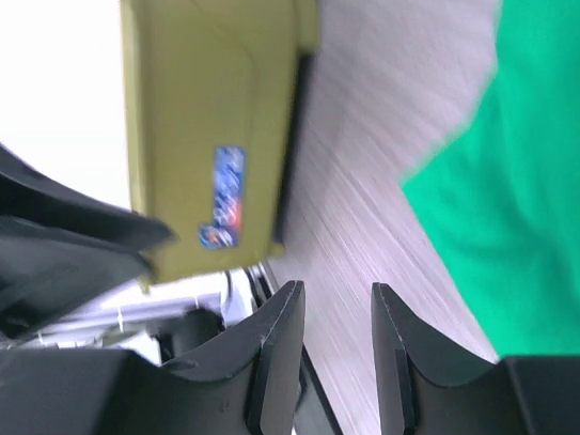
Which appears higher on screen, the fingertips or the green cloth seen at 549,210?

the green cloth seen at 549,210

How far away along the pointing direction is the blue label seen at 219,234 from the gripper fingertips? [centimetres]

21.6 cm

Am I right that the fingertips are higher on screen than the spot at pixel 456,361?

yes

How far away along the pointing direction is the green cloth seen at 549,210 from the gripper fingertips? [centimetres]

3.5 cm

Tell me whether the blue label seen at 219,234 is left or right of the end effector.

left

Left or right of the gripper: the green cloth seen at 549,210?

right

